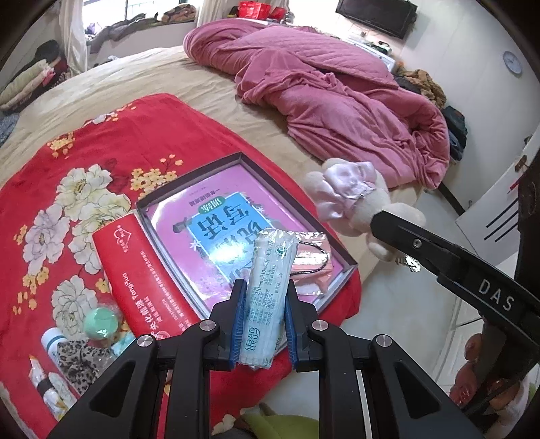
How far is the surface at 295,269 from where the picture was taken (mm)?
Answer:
297 millimetres.
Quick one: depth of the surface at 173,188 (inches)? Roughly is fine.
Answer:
13 inches.
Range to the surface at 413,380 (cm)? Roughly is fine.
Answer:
4 centimetres.
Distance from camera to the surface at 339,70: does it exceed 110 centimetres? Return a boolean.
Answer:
False
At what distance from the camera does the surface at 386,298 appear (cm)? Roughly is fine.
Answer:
86 centimetres.
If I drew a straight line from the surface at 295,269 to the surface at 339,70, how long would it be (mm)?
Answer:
673 millimetres.
